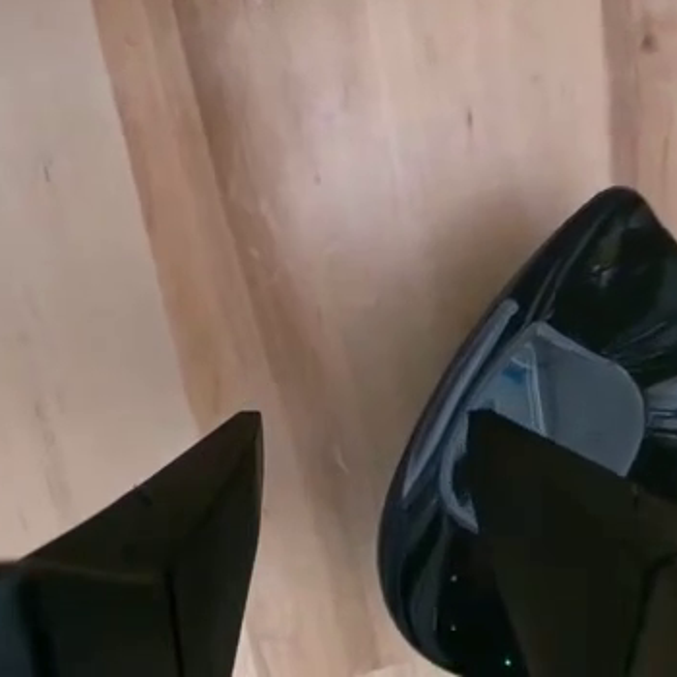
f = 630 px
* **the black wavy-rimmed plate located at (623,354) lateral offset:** 5 centimetres right
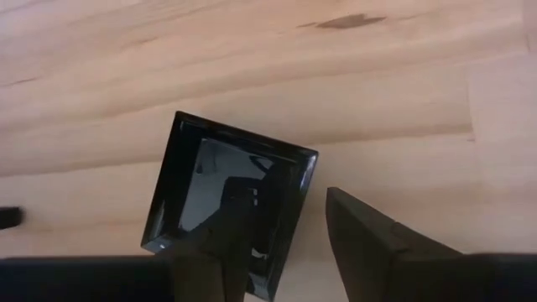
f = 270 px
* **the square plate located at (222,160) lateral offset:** 3 centimetres left
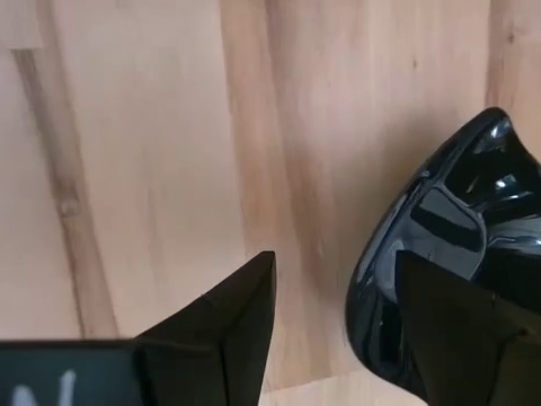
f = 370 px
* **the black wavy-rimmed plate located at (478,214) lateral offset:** 5 centimetres right
